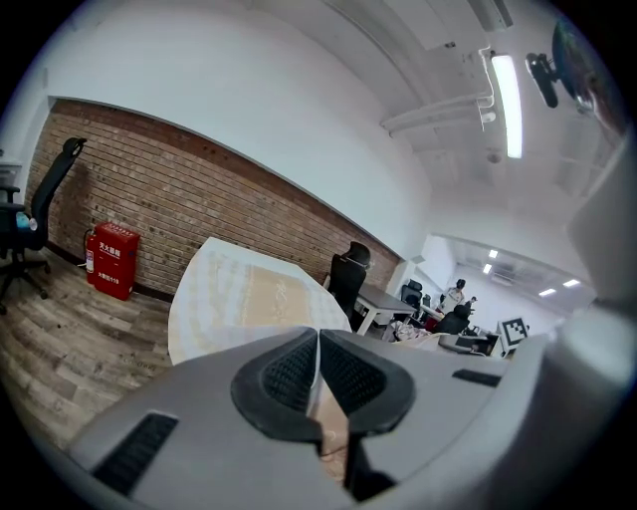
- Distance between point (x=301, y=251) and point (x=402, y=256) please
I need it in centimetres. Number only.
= 194
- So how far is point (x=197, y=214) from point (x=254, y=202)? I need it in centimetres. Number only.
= 49
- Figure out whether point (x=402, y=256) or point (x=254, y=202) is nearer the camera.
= point (x=254, y=202)
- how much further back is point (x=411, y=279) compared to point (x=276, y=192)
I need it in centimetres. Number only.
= 147
